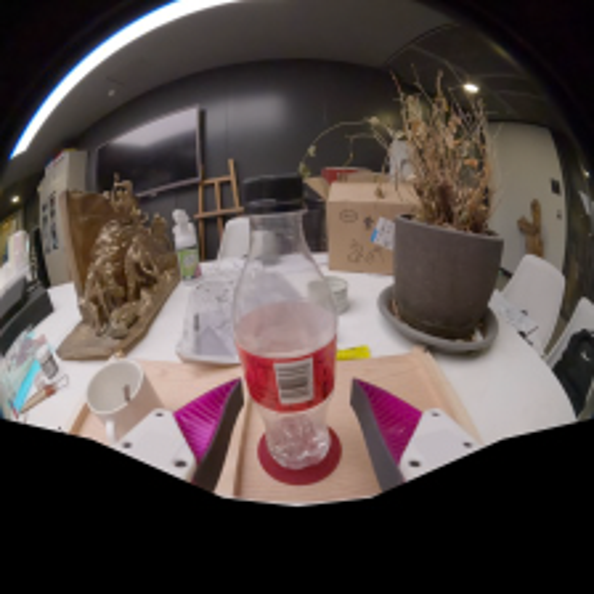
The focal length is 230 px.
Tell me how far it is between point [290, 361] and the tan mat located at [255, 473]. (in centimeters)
16.7

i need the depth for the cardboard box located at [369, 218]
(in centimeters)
59.9

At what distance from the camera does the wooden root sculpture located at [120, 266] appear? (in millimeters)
452

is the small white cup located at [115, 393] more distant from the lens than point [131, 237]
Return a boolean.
false

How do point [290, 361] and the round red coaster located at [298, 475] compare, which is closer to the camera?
point [290, 361]

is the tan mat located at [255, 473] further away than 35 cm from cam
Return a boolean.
false

